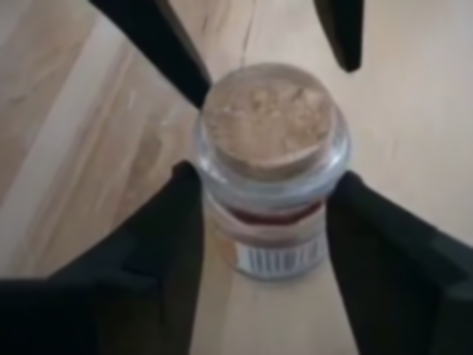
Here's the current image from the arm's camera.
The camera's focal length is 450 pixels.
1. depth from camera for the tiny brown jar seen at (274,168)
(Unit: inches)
3.6 inches
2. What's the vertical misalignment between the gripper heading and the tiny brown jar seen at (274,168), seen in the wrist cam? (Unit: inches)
0.5 inches up
